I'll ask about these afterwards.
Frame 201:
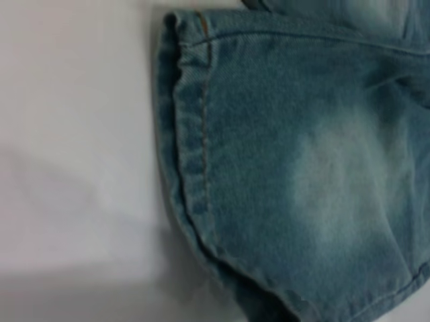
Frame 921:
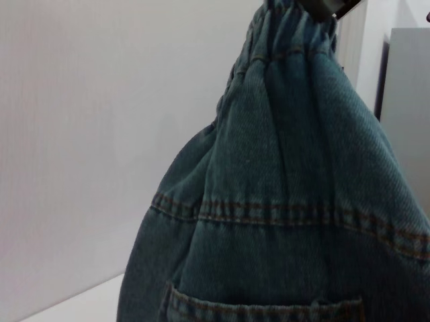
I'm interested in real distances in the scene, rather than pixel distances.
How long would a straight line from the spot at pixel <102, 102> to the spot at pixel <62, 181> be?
Going straight from the spot at pixel <102, 102> to the spot at pixel <62, 181> covers 94 mm.
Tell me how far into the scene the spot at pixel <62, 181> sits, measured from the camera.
The z-distance from the camera to the spot at pixel <62, 181> is 424 mm.
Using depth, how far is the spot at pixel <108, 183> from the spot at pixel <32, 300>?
As the crow flies, the spot at pixel <108, 183> to the spot at pixel <32, 300> is 145 mm.
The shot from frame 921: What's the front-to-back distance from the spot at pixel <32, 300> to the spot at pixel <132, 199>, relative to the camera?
Seen from the camera, the spot at pixel <132, 199> lies further off than the spot at pixel <32, 300> by about 100 mm.
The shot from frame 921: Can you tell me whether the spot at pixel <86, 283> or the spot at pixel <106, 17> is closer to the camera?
The spot at pixel <86, 283> and the spot at pixel <106, 17> differ in depth, and the closer of them is the spot at pixel <106, 17>.
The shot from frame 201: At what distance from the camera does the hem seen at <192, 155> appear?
The hem seen at <192, 155> sits 183 mm from the camera.
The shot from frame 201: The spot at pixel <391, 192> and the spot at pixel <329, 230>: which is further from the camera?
From the camera's viewpoint, the farther of the spot at pixel <391, 192> and the spot at pixel <329, 230> is the spot at pixel <391, 192>.
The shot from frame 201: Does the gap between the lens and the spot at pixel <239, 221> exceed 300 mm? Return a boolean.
false
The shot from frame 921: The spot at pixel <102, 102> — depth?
Measured from the camera, the spot at pixel <102, 102> is 444 mm away.
